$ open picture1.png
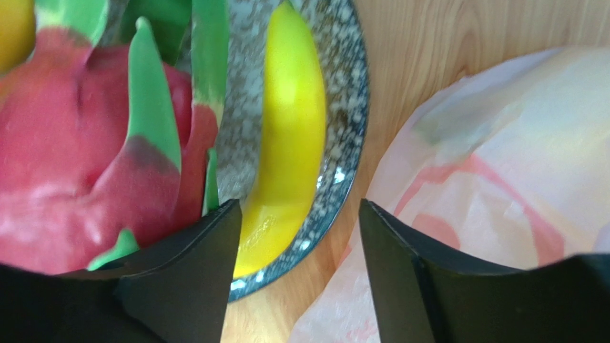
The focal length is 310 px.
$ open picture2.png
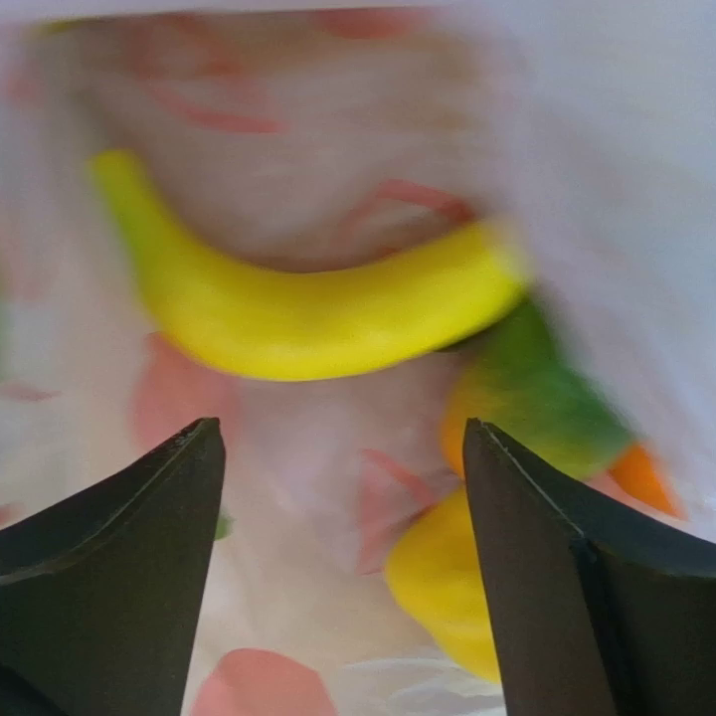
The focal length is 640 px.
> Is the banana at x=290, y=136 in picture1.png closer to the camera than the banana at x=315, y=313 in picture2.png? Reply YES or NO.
YES.
